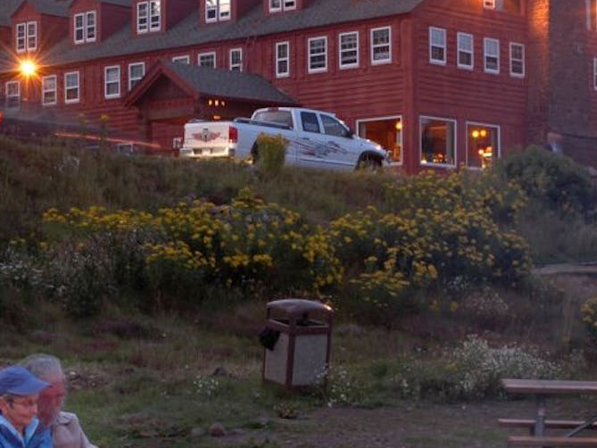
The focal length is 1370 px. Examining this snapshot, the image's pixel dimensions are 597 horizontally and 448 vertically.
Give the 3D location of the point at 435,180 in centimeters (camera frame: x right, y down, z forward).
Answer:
(259, -82, 2602)

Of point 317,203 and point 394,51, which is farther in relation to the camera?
point 394,51

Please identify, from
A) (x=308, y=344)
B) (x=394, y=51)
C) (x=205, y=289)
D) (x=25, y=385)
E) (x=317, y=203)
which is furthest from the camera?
(x=394, y=51)

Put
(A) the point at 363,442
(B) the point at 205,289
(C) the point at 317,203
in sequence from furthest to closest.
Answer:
(C) the point at 317,203 > (B) the point at 205,289 > (A) the point at 363,442

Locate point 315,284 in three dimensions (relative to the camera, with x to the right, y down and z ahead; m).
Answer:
(0.25, 0.89, 20.25)

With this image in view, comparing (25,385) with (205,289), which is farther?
(205,289)

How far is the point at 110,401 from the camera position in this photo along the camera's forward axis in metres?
13.9

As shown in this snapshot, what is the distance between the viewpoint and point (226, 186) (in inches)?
1003

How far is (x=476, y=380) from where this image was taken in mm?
15086

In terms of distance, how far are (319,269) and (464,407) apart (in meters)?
6.26

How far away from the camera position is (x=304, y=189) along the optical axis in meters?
26.3

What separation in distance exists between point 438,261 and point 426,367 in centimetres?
586

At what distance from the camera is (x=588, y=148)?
43.0 m

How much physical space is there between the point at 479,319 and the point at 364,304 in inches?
74.5

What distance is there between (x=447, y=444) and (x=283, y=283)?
848 cm

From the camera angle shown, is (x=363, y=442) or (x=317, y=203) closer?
(x=363, y=442)

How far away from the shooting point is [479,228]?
2232 centimetres

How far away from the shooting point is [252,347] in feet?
59.8

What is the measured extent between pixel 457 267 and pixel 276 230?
2957 millimetres

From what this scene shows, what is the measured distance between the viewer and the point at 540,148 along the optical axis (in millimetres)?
34128

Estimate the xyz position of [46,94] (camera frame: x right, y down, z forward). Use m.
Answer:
(-9.21, -4.75, 50.36)

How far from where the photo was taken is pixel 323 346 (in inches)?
588

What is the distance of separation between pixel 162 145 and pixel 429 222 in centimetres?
1996
